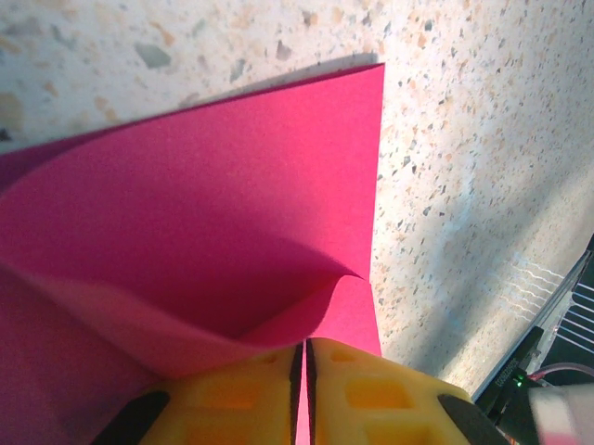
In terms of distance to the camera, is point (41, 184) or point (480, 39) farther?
point (480, 39)

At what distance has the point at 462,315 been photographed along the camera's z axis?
19.4cm

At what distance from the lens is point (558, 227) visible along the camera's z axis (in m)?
0.29

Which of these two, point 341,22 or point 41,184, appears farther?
point 341,22

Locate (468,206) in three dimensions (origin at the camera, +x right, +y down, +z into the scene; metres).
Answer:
(0.066, -0.006, 0.139)

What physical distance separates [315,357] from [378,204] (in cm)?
4.2

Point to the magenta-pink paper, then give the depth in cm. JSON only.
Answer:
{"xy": [232, 195], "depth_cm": 6.2}

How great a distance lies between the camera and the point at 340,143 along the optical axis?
0.244 feet

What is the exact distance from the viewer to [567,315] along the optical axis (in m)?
0.60

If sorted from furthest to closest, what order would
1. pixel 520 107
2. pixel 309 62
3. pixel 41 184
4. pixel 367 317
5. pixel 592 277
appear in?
1. pixel 592 277
2. pixel 520 107
3. pixel 367 317
4. pixel 309 62
5. pixel 41 184

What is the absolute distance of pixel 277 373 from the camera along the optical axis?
0.07 m

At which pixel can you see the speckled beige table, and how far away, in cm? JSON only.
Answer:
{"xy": [464, 139], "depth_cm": 11.5}

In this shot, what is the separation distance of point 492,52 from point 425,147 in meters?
0.04

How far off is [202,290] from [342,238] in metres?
0.04

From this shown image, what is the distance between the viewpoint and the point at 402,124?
0.09m

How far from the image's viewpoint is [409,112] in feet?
0.29

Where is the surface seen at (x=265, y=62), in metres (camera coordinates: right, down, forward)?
(-0.005, -0.025, 0.057)

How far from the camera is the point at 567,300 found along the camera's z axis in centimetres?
56.6

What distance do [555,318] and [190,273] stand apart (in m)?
0.64
